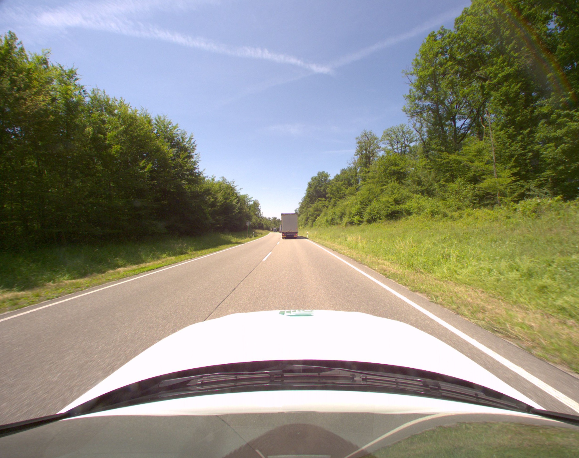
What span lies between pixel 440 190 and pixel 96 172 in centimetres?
2813

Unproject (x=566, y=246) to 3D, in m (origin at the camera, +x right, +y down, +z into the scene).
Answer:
(8.02, 0.55, 6.38)

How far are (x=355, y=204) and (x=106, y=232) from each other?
30225 millimetres

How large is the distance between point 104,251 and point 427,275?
15344mm

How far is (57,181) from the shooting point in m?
11.9

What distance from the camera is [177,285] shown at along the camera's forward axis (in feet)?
20.1

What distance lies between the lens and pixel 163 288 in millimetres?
5792

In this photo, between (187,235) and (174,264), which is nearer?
(174,264)

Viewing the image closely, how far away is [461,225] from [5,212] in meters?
24.5

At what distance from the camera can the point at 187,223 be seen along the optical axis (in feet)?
89.1

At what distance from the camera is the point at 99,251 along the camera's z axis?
38.0ft

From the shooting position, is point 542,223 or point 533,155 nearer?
point 542,223

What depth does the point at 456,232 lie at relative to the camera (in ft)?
36.9

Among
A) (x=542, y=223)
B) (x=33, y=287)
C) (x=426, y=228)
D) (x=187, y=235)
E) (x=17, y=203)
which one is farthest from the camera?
(x=187, y=235)

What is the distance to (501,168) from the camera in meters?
15.7

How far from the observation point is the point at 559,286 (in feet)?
15.3

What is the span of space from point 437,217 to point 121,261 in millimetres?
20632

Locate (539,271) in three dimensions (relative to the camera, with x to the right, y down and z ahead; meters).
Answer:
(6.95, 1.21, 6.12)

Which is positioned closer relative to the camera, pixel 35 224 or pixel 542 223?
pixel 542 223

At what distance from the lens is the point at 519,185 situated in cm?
1600

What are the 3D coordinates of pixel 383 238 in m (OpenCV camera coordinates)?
(7.42, 0.90, 17.84)

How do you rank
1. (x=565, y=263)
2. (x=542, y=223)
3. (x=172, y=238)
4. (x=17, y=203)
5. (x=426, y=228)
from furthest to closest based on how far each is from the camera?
(x=172, y=238), (x=426, y=228), (x=17, y=203), (x=542, y=223), (x=565, y=263)

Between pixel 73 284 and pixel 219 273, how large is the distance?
159 inches
